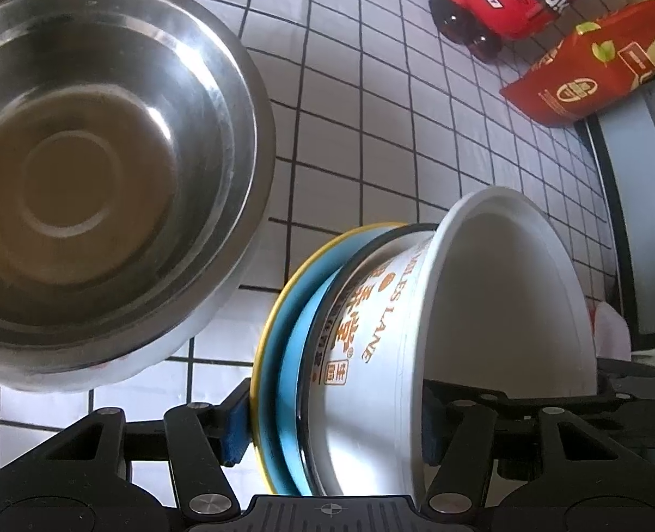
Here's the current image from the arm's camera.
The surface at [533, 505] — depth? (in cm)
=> 5.2
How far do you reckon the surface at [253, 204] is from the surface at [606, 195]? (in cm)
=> 48.9
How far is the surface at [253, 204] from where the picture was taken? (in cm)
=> 14.7
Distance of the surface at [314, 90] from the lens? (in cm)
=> 25.2
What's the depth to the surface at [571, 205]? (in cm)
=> 41.0
